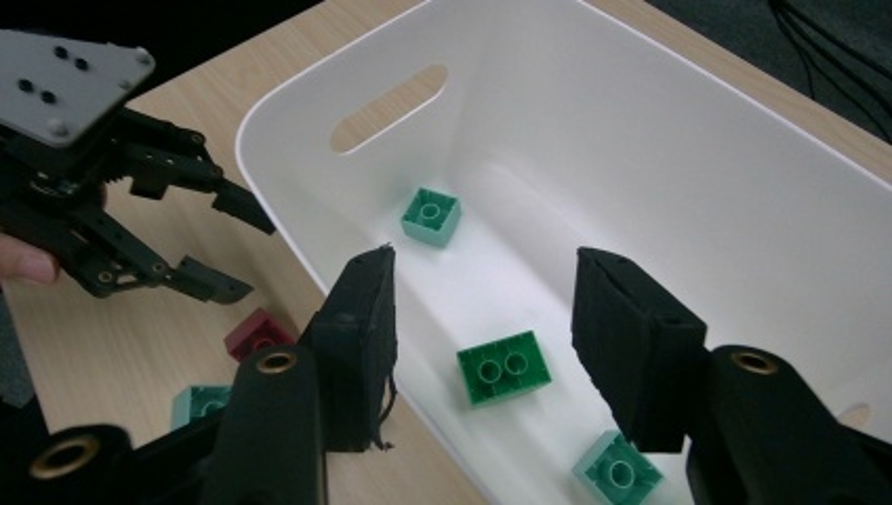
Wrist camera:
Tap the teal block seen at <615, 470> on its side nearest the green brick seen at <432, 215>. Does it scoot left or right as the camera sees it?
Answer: right
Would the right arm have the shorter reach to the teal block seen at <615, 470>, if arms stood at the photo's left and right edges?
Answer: yes
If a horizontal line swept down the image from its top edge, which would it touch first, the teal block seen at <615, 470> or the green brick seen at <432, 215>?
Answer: the green brick
